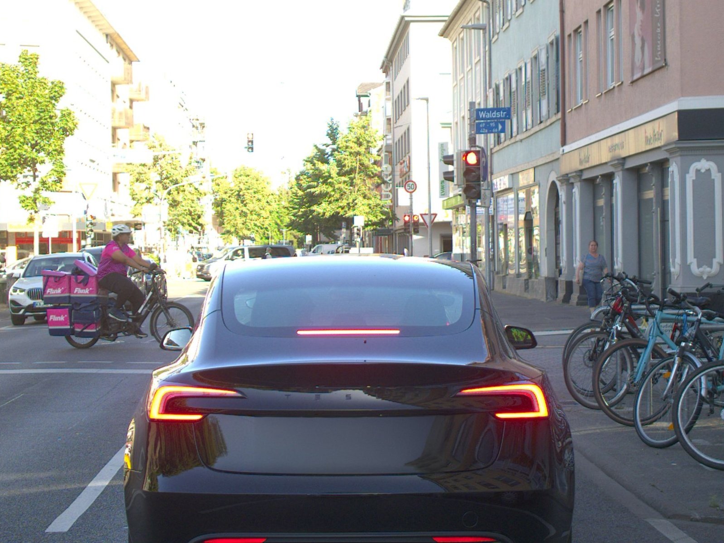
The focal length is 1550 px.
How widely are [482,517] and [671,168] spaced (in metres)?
25.3

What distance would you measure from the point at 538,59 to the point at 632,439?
35.8 m

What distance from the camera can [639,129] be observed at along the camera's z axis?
31.7 metres

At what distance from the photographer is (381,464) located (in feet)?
18.8

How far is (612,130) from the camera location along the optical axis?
3507 centimetres

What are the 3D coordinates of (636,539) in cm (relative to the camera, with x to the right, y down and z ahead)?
(141, 137, 799)

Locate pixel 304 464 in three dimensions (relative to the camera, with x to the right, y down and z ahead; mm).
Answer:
(-210, 706, 5697)

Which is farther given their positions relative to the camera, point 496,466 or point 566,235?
point 566,235

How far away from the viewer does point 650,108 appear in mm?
31097

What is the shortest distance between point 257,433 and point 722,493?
4.51 metres

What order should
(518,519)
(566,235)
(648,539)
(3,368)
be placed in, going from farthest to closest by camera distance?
(566,235)
(3,368)
(648,539)
(518,519)

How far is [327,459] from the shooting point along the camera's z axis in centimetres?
570

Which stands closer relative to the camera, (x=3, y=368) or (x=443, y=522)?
(x=443, y=522)

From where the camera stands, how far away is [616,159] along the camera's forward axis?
112 feet

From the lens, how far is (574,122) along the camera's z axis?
133 feet

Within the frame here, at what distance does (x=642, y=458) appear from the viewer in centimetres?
1085

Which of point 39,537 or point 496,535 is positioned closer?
point 496,535

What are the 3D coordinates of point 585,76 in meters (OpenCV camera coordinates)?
(5.59, -4.84, 38.89)

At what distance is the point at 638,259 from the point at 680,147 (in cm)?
497

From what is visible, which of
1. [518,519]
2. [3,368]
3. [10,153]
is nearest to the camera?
[518,519]

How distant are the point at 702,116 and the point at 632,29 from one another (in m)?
6.10

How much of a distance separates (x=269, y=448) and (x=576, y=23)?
3480cm

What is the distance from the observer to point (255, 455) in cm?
573
